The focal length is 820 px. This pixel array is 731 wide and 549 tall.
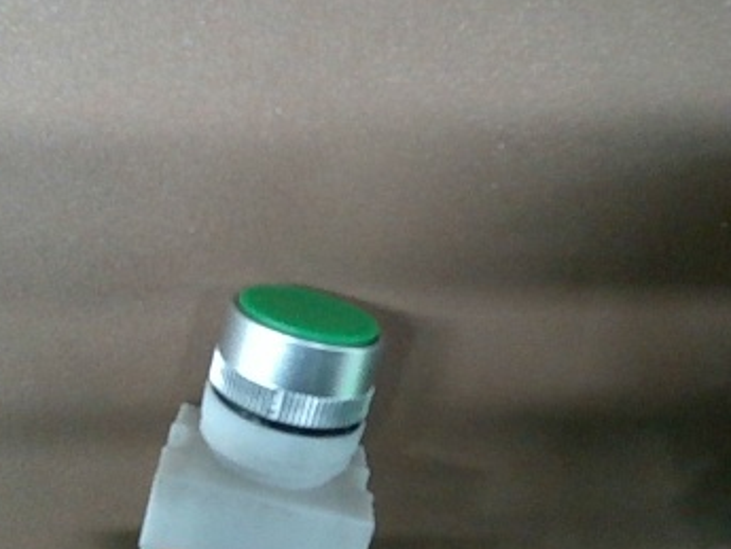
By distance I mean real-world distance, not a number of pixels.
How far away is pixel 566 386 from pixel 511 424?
0.012 metres

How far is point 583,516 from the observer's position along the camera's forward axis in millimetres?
161

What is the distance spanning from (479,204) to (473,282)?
14 mm

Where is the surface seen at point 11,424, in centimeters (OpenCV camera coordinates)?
(-6.7, 2.8, 15.0)

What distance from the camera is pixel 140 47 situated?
135mm

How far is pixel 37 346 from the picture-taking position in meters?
0.146

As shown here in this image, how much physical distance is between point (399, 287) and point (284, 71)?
0.042 m

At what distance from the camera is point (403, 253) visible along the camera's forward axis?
0.147 m

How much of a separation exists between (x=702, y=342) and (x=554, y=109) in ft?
0.170

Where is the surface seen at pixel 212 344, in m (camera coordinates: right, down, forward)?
(-0.028, 0.013, 0.149)

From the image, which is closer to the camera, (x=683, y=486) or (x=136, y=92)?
(x=136, y=92)

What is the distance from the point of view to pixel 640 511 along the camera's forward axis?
16.2 centimetres

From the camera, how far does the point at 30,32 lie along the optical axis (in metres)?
0.134

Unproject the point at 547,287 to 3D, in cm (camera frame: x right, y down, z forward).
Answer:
(3.2, 0.2, 15.0)

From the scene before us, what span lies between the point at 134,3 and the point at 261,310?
0.178 ft

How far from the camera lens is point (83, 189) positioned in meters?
0.140

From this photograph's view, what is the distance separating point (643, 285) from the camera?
15.1cm

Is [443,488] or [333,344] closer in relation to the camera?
[333,344]

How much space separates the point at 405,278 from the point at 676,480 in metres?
0.067

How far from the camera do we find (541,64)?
14.0 cm

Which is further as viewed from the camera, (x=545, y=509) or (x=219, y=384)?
(x=545, y=509)
